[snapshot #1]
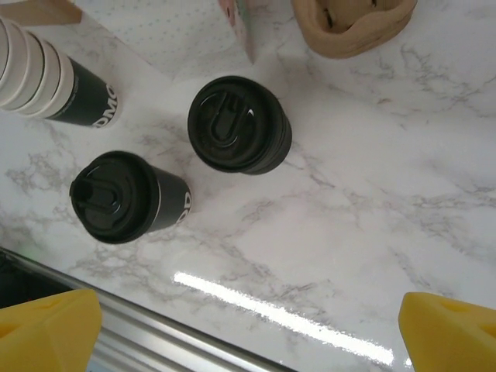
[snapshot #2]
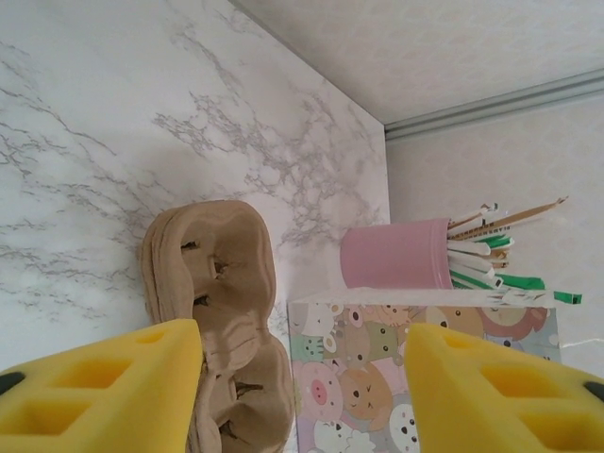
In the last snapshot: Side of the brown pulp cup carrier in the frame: left.
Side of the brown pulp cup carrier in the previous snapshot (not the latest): right.
